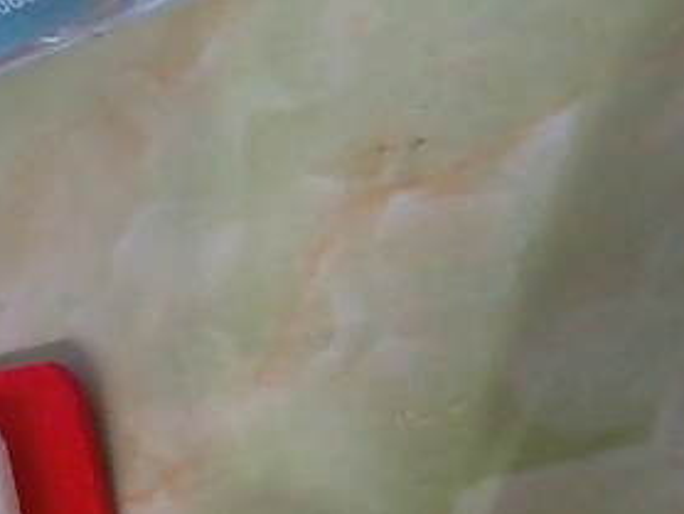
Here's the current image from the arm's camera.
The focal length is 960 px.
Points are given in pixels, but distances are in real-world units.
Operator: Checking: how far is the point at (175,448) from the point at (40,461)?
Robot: About 21 millimetres.
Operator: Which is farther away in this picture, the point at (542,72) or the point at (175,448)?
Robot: It's the point at (175,448).
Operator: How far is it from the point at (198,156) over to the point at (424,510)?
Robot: The distance is about 46 millimetres.
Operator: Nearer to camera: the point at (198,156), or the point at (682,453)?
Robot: It's the point at (682,453).
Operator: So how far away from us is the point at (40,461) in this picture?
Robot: 118 millimetres from the camera.
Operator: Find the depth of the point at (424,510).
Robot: The camera is 91 millimetres from the point at (424,510).
